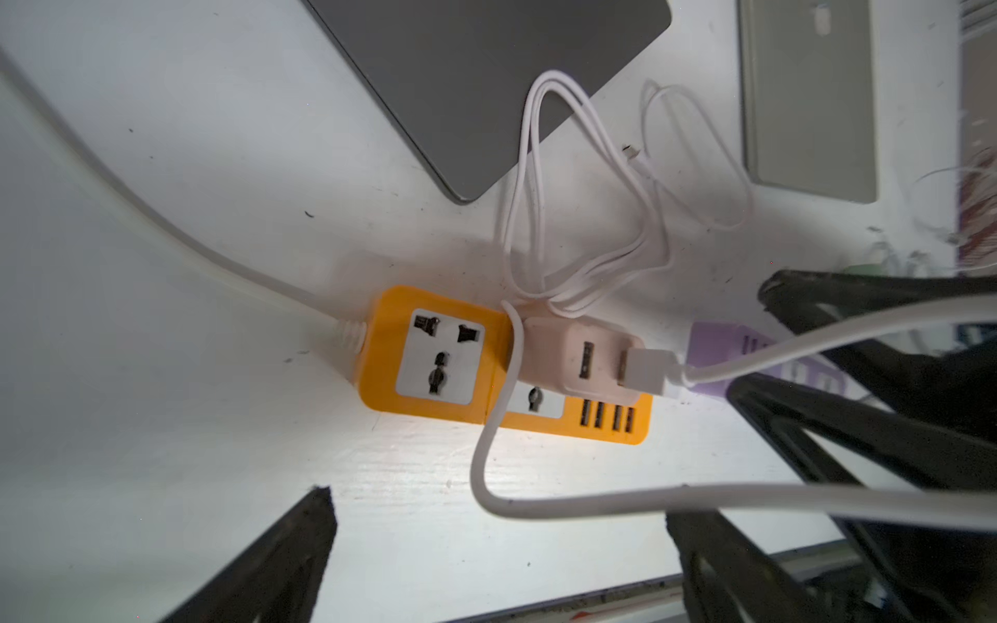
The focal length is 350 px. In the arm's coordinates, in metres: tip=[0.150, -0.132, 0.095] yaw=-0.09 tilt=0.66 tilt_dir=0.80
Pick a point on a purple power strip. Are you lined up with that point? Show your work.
Purple power strip: pixel (722, 342)
Spot straight below the gripper: (419, 418)
Gap right in the picture ≈ 0.200 m
Gap up in the picture ≈ 0.030 m
Picture right, in the arm's axes = (cos(yaw), sin(yaw)) = (cos(-0.09), sin(-0.09)) = (0.996, -0.090)
Picture up, in the arm's axes = (-sin(yaw), cos(yaw)) = (0.090, 0.996)
Move = gap right · picture right + gap up · picture up = 0.200 · (0.996, -0.090) + 0.030 · (0.090, 0.996) = (0.202, 0.012) m
Target = tip + move = (0.150, -0.132) + (0.202, 0.012) = (0.352, -0.120) m
Length of the move = √(0.202² + 0.012²) = 0.202 m
Lined up (within 0.02 m)? 0.202 ≥ 0.02, so no
